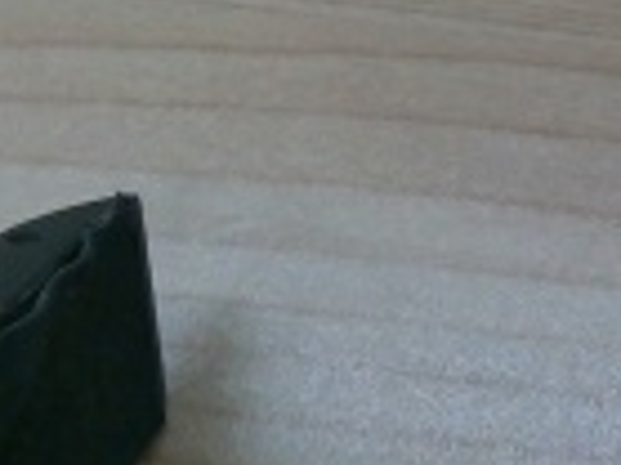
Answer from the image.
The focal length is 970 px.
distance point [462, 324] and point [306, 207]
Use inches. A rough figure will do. ~1in
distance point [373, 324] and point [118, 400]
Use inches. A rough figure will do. ~1in
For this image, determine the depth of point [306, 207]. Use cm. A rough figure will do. ~11cm
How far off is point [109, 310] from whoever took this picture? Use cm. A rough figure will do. ~8cm
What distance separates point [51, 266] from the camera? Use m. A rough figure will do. ~0.08m
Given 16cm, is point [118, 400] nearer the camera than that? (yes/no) yes
